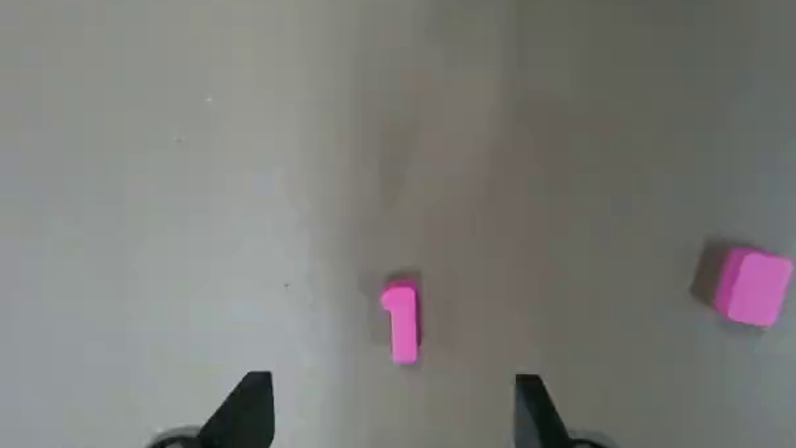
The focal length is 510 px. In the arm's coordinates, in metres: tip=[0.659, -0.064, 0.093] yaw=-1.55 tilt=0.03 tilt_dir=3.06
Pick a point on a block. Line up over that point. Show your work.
Block: at (750, 286)
Going straight down, the gripper lands at: (409, 304)
Error right in the picture: about 0.155 m
Error up in the picture: about 0.009 m
Picture right, in the arm's axes = (cos(yaw), sin(yaw)) = (cos(-1.55), sin(-1.55)) = (0.021, -1.000)
Picture up, in the arm's axes = (-sin(yaw), cos(yaw)) = (1.000, 0.021)
Move = error right * picture right + error up * picture up = 0.155 * (0.021, -1.000) + 0.009 * (1.000, 0.021) = (0.012, -0.155) m
New position = tip + move = (0.659, -0.064) + (0.012, -0.155) = (0.671, -0.219) m
Distance to move = sqrt(0.012^2 + (-0.155)^2) = 0.155 m
Lined up to begin with (within 0.02 m)? 0.155 >= 0.02, so no
